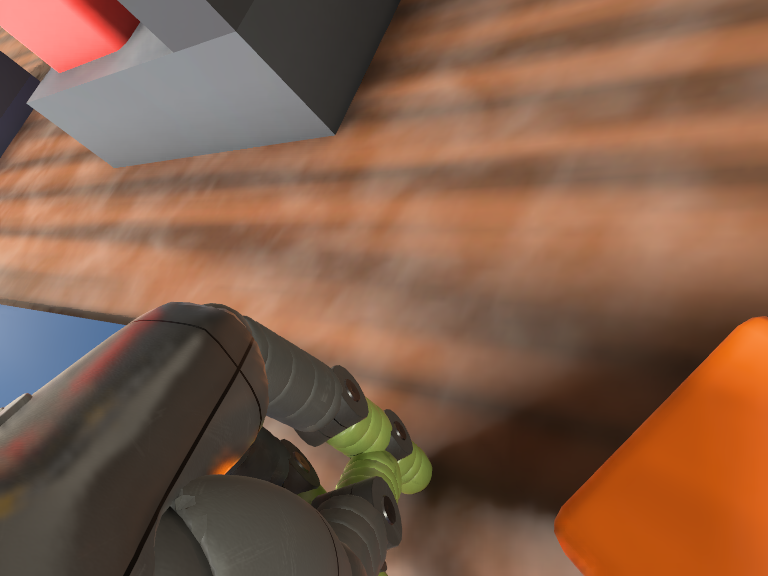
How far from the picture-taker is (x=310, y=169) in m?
0.341

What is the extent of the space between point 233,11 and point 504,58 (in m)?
0.118

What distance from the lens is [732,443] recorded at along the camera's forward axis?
119mm

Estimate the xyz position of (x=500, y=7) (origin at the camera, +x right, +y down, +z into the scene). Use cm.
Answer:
(5.3, -12.9, 31.6)

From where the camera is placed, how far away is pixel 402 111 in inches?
12.59

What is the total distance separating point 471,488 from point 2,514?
14.7 centimetres

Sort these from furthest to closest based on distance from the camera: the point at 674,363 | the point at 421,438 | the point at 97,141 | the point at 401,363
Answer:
the point at 97,141 → the point at 401,363 → the point at 421,438 → the point at 674,363

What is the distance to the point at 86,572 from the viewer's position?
76mm

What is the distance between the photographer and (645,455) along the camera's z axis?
0.414 feet

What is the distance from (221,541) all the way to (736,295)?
15.0cm

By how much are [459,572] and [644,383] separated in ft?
0.237

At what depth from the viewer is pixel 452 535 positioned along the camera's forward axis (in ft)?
0.645

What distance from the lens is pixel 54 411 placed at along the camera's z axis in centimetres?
9.7

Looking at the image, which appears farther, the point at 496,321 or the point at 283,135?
the point at 283,135

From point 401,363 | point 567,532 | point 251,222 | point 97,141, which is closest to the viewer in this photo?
point 567,532

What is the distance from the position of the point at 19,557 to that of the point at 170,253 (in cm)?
32.4

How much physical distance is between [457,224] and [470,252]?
0.053 ft

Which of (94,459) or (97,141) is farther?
(97,141)

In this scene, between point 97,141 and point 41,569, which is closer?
point 41,569

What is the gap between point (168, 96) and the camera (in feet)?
1.221

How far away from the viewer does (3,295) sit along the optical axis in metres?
0.498

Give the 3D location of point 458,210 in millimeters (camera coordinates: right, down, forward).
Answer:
(28, -30, 264)

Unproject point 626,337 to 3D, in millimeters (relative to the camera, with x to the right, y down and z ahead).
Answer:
(69, 14, 196)
